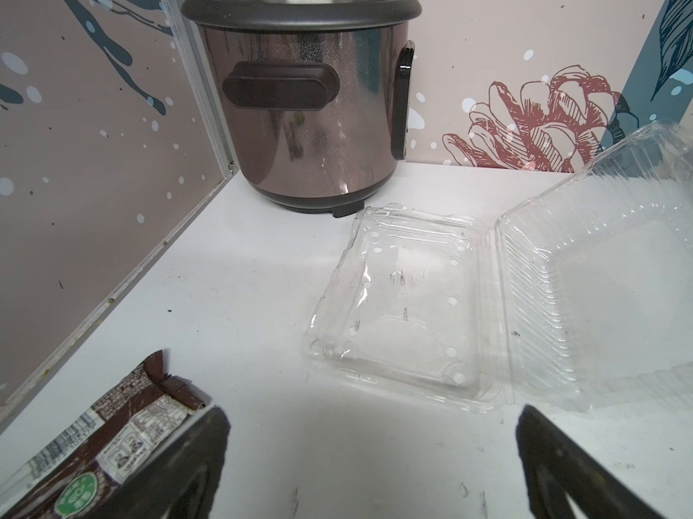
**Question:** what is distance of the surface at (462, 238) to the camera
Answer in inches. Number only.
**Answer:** 11.6

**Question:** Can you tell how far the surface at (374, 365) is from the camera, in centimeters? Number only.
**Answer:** 20.7

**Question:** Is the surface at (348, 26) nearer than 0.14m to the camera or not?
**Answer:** no

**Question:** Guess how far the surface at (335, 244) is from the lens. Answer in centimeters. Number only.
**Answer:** 30.0

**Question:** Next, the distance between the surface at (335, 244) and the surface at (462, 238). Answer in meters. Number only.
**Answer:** 0.131

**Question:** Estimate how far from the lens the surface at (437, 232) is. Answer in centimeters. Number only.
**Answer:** 30.4

